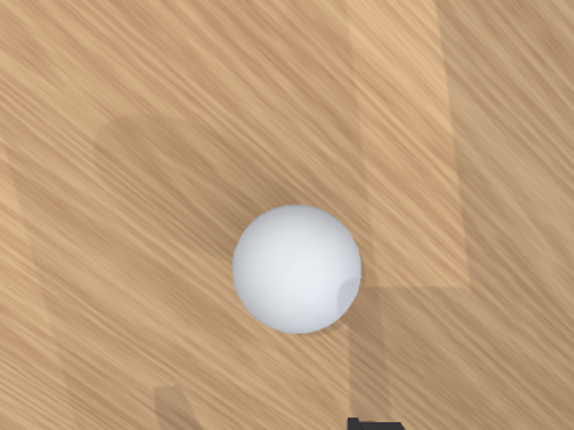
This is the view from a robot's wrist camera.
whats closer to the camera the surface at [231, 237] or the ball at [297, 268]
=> The ball at [297, 268].
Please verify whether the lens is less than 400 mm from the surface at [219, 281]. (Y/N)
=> Y.
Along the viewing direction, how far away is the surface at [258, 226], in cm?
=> 21.5 cm.
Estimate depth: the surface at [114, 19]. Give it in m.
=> 0.206 m.
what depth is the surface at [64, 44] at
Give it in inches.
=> 8.2 in.
